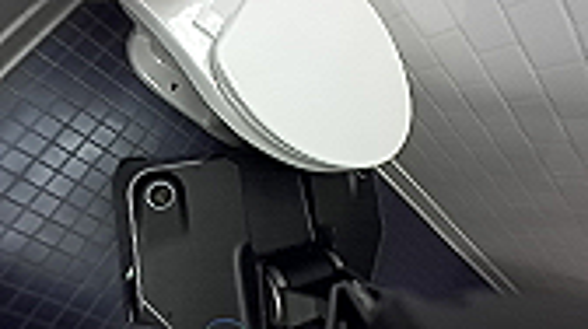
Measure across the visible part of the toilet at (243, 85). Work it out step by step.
Real size ≈ 65.7 cm
Opposite edges: (152, 85), (407, 85)
Apparent size = 407 - 152 = 255 px
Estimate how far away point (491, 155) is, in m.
0.902
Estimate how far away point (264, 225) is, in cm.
76.0
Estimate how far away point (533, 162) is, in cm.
83.7
